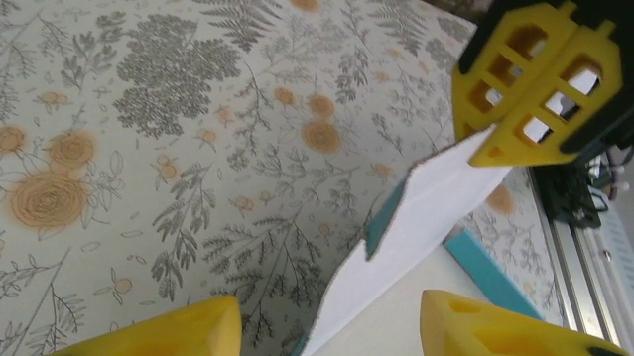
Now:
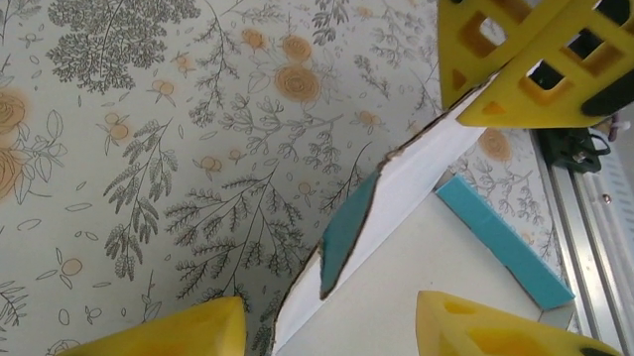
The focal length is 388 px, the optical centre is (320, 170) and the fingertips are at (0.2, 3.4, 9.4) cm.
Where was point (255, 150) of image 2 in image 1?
[282, 193]
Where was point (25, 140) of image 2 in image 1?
[92, 174]
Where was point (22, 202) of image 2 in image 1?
[86, 227]
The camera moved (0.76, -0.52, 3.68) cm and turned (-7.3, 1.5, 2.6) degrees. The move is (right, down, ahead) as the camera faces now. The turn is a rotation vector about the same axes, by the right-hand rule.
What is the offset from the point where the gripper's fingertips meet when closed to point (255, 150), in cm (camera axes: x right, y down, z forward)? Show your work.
Same point in image 1: (282, 193)
Lens distortion: small
Corrected for the turn = (282, 193) rotated by (7.3, -1.5, -2.6) degrees = (272, 145)
Parallax in x = 272 - 255 = 17 px
Pixels from centre = 272 - 320 = -48 px
Depth = (focal length · move right - pixels from centre · move ahead) / parallax = (388 · 0.76 - (-48) · 3.68) / 17 = (294.88 - (-176.64)) / 17 = 471.52 / 17 = 27.7 cm
Right of the camera = (x - centre x) · depth / focal length = (255 - 320) · 27.7 / 388 = -4.6 cm
Down from the camera = (y - centre y) · depth / focal length = (150 - 170) · 27.7 / 388 = -1.4 cm
Offset = (right, down, depth) - fingertips = (-4.6, -1.4, 27.7) - (0.2, 3.4, 9.4) = (-4.8, -4.8, 18.3) cm
Between the fingers? no
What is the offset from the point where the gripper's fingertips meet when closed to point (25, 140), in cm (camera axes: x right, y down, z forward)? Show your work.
Same point in image 1: (92, 174)
Lens distortion: small
Corrected for the turn = (92, 174) rotated by (7.3, -1.5, -2.6) degrees = (76, 135)
Parallax in x = 76 - 25 = 51 px
Pixels from centre = 76 - 320 = -244 px
Depth = (focal length · move right - pixels from centre · move ahead) / parallax = (388 · 0.76 - (-244) · 3.68) / 51 = (294.88 - (-897.92)) / 51 = 1192.8 / 51 = 23.4 cm
Right of the camera ≈ -18.1 cm
Down from the camera ≈ -1.8 cm
Offset = (right, down, depth) - fingertips = (-18.1, -1.8, 23.4) - (0.2, 3.4, 9.4) = (-18.3, -5.2, 14.0) cm
Between the fingers? no
